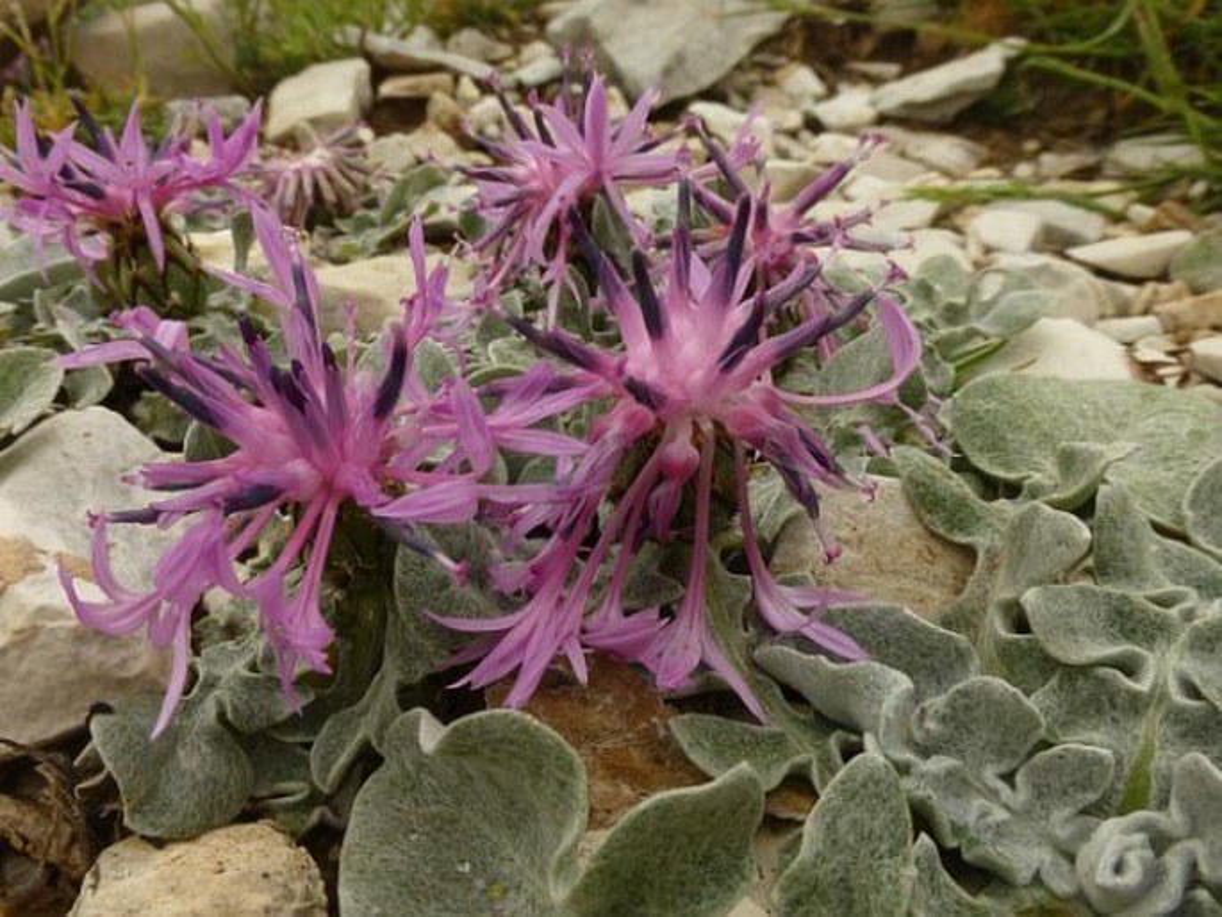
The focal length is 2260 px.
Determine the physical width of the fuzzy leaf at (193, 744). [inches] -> 0.7 in
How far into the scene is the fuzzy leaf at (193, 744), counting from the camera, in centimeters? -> 26.3 cm
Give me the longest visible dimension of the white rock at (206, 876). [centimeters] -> 2.6 cm
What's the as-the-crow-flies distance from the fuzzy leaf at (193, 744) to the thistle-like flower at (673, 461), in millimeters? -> 67 mm
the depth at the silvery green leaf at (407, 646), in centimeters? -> 26.4 cm
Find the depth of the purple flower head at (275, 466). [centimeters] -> 24.2 cm
